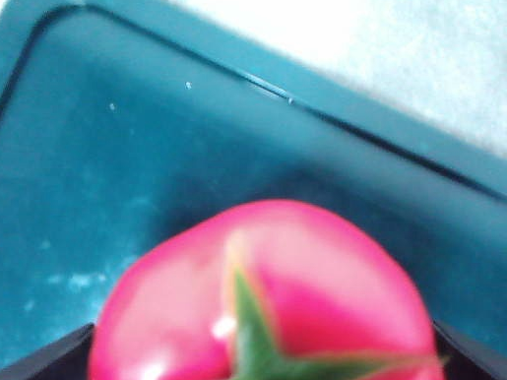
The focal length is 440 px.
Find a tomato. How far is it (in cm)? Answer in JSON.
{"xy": [267, 340], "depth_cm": 7.5}
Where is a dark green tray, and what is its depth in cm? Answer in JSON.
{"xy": [115, 120], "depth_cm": 14.0}
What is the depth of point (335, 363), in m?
0.076
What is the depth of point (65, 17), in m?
0.140
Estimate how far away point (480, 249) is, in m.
0.136
